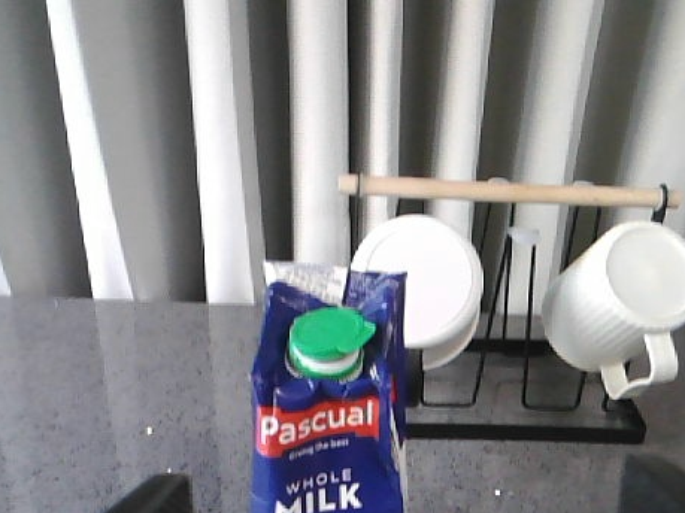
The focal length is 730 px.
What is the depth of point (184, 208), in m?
0.680
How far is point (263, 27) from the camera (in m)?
0.602
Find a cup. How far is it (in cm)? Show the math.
Location: (621, 299)
Edges: (581, 256), (674, 349)
Apparent size = √((674 - 581)² + (349 - 256)²) = 132 px
True size ≈ 8.4 cm
Depth = focal length × true size / apparent size = 730 × 8.4 / 132 = 46.5 cm
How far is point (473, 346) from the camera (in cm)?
64.9
